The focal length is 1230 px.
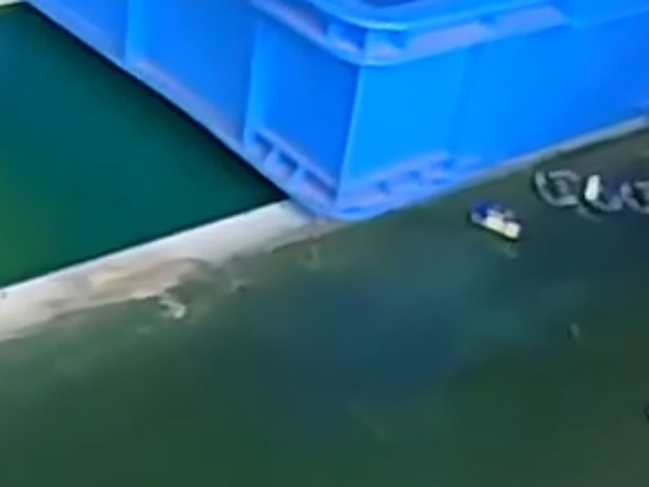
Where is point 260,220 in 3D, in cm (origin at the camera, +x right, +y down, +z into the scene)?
(-3.4, -1.2, 64.7)

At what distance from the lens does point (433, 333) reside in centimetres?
60.2

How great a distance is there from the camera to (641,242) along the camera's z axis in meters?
0.694

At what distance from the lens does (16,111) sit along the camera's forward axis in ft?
2.758

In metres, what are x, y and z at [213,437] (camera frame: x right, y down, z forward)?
(-0.045, 0.078, 0.496)

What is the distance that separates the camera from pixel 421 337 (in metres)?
0.596

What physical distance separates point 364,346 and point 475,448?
7.4 cm

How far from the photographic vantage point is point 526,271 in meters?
0.654

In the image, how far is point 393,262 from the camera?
0.633m

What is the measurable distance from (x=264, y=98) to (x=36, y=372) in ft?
0.723

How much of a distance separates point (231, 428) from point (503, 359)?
15.7 centimetres

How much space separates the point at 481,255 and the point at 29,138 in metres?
0.350

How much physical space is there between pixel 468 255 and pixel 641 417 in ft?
0.414

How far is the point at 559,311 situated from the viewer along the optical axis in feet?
2.077

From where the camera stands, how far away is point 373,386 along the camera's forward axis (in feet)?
1.833

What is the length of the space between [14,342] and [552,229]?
1.018ft

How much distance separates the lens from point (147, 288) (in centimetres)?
56.0

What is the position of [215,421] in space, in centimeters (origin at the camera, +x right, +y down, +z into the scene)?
(-4.4, 7.3, 50.3)
